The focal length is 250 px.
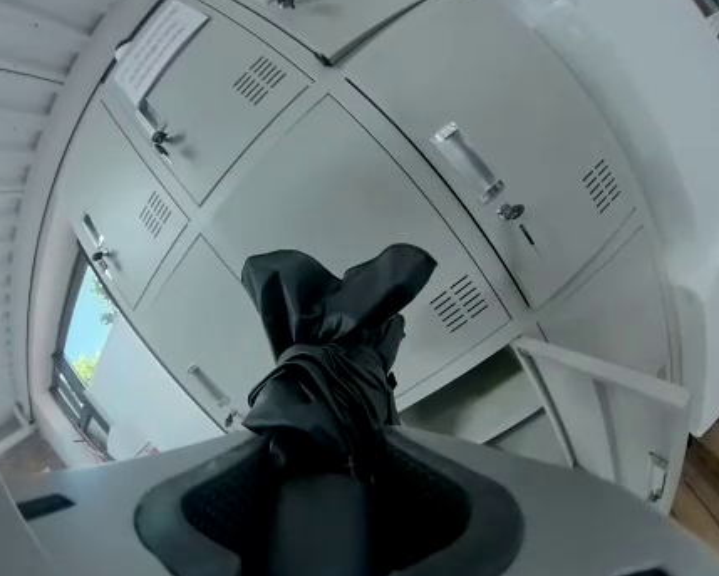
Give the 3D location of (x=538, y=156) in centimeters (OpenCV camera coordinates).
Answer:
(26.8, -19.3, 31.8)

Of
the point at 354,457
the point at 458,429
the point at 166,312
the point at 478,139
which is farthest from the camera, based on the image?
the point at 458,429

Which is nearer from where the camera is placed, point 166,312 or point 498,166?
point 498,166

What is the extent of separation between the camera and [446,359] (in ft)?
1.308

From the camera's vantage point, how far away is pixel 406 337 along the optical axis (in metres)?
0.395

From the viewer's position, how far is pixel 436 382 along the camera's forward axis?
1.347ft

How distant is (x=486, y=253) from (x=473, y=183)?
4.01 inches

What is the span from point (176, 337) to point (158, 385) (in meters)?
1.629

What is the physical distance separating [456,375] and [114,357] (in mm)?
2448

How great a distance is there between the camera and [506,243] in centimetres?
35.0

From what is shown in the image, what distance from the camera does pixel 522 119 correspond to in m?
0.308

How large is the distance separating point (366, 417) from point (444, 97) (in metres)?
0.408

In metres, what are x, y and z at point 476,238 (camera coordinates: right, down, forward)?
(0.171, -0.072, 0.354)

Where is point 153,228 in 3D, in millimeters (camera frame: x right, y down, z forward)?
(-395, -122, 387)

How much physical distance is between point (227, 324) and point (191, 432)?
6.123ft

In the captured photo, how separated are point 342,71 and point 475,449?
0.451 m

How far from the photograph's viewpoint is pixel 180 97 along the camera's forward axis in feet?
1.072

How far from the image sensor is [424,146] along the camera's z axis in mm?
331

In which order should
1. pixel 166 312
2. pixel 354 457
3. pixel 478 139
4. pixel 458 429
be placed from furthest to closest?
pixel 458 429 > pixel 166 312 > pixel 478 139 > pixel 354 457

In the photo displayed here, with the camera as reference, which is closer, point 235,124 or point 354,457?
point 354,457

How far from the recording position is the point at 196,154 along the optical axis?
0.351 meters

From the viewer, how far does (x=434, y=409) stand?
0.681 meters

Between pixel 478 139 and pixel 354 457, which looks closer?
pixel 354 457
